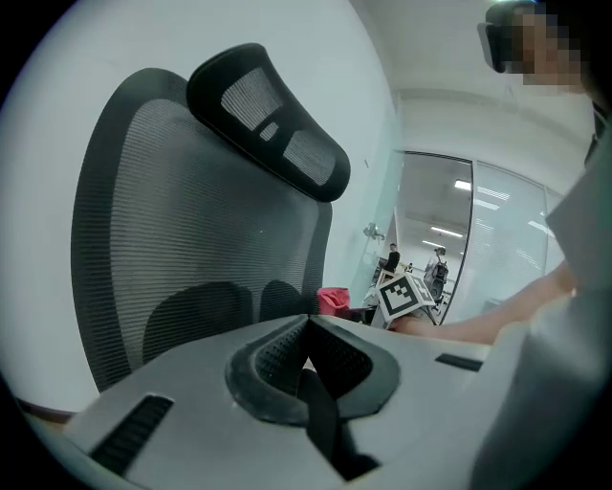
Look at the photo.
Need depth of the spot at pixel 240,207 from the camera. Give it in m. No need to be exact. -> 0.21 meters, roughly.
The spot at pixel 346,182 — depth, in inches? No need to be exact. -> Somewhere near 13 inches.
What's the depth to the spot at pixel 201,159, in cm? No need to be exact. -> 15 centimeters from the camera.
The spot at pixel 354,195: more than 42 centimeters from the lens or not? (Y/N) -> Y.
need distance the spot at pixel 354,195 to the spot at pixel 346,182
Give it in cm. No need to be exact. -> I get 50 centimeters.
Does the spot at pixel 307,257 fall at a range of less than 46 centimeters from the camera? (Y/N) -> Y.
